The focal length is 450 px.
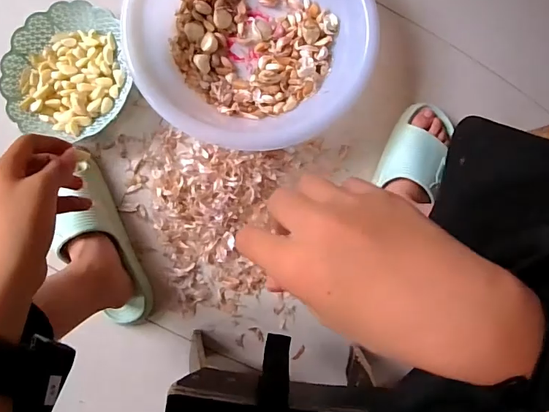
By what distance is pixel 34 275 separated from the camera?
0.832 ft

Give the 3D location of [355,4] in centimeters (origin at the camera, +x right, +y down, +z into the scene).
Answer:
(11.6, -27.3, 56.5)

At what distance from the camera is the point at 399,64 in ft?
2.109

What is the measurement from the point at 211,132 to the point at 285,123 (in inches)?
4.02

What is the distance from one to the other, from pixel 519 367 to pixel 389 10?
1.991 feet

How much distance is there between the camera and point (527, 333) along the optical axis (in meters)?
0.164

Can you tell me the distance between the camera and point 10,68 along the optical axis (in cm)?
55.7

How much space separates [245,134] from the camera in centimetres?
61.3

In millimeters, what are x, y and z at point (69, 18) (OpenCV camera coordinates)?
(-300, -273, 568)

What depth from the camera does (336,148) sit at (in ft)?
2.134

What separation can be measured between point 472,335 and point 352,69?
0.478 meters

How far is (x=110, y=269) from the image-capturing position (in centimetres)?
55.3

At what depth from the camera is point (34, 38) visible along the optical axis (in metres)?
0.568

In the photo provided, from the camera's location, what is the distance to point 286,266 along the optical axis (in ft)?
0.658

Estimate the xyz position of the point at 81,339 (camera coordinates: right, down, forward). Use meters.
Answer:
(-0.291, 0.211, 0.623)

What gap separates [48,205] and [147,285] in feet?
1.210
